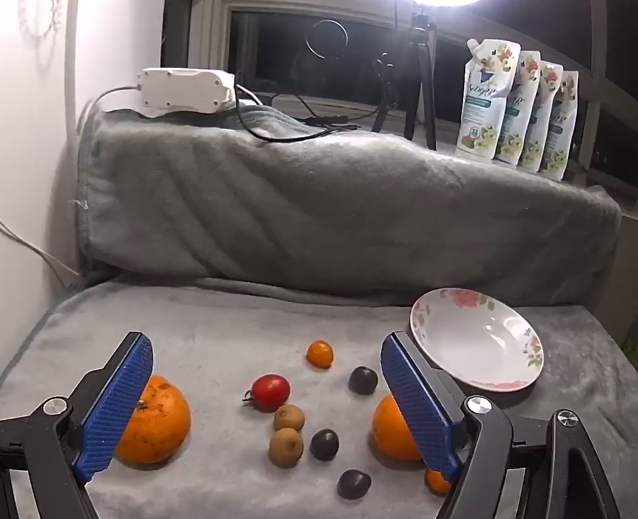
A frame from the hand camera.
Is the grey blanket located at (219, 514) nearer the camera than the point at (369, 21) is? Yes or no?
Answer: yes
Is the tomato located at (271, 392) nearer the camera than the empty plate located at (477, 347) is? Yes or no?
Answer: yes
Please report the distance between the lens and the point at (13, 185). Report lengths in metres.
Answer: Approximately 0.234 m.
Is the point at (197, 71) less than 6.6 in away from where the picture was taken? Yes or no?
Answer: no
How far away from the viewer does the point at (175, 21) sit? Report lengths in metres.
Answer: Its depth is about 0.726 m.
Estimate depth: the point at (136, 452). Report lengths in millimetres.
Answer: 188 mm.
